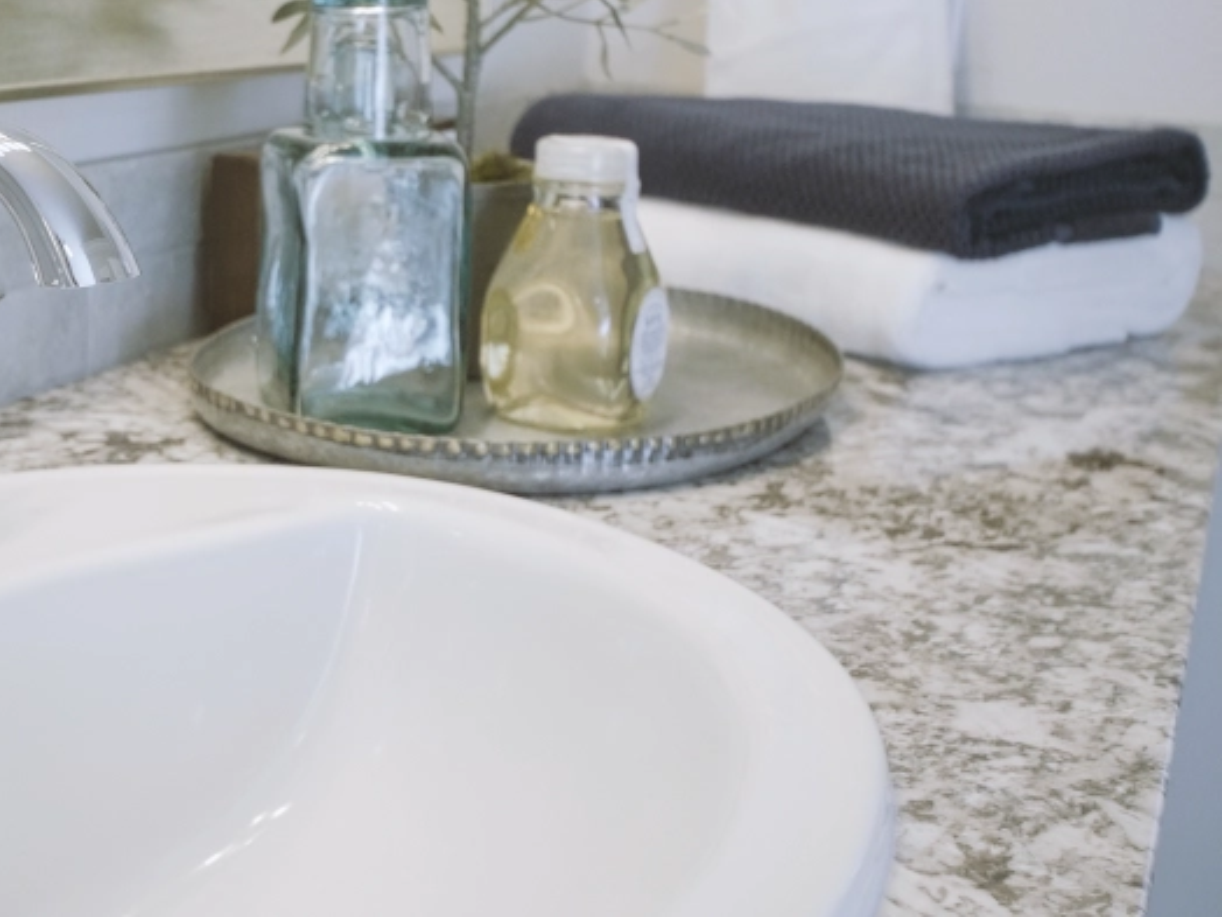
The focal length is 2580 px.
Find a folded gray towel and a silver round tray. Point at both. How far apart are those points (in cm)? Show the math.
Folded gray towel: at (894, 169), depth ≈ 134.7 cm
Silver round tray: at (672, 444), depth ≈ 114.1 cm
Gap across the image ≈ 20.2 cm
Depth gap = 134.7 − 114.1 = 20.6 cm
Distance = √(gap across the image² + depth gap²) = √(20.2² + 20.6²) = 28.9 cm
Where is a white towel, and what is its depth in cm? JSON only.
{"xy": [929, 288], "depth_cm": 133.6}
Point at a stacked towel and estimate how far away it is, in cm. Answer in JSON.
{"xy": [910, 222], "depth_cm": 133.5}
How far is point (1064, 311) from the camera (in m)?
1.396
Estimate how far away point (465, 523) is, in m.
1.052
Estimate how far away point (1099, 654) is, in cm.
100.3
